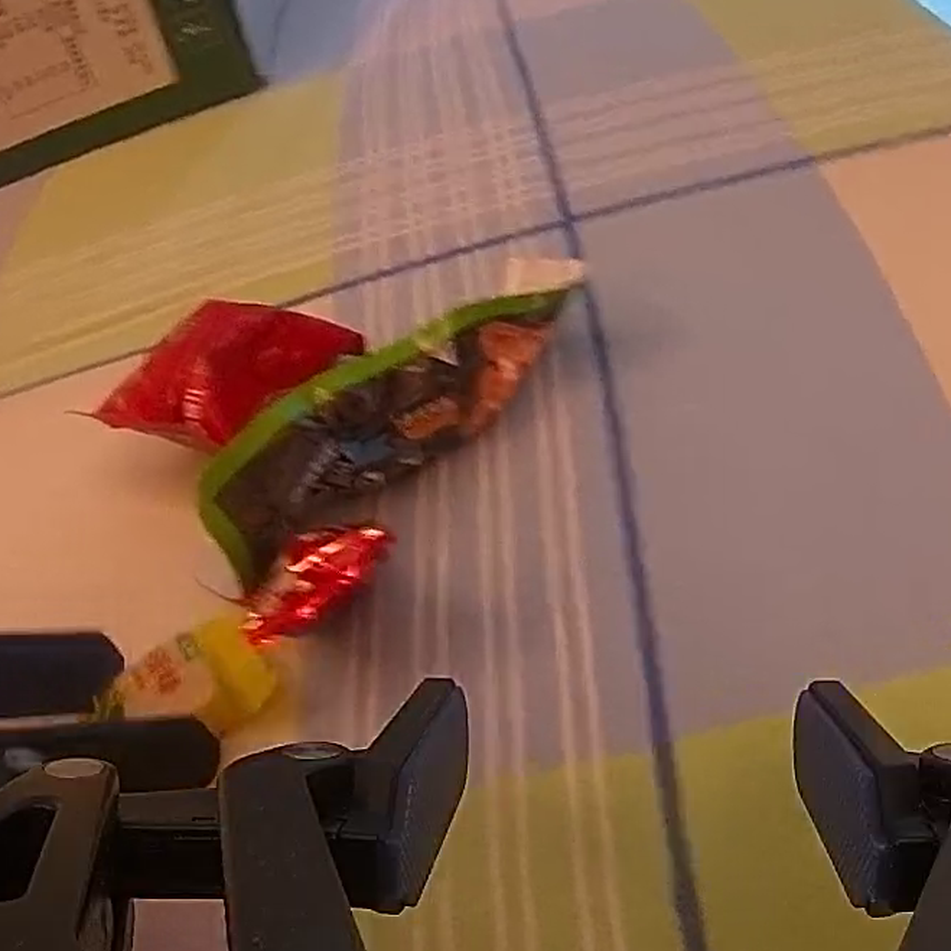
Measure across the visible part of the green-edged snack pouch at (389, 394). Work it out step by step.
True size ≈ 2.9 cm
Edges: (363, 356), (434, 458)
Size in pixels = √((434 − 363)² + (458 − 356)²) = 124 px
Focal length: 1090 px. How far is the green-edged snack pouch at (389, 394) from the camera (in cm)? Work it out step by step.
Distance = focal length × true size / size in pixels = 1090 × 2.9 / 124 = 25.5 cm
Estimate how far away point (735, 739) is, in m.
0.193
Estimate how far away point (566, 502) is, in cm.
24.2
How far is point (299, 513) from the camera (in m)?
0.224
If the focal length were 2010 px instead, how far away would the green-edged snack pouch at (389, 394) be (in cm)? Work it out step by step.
Distance = focal length × true size / size in pixels = 2010 × 2.9 / 124 = 47.0 cm
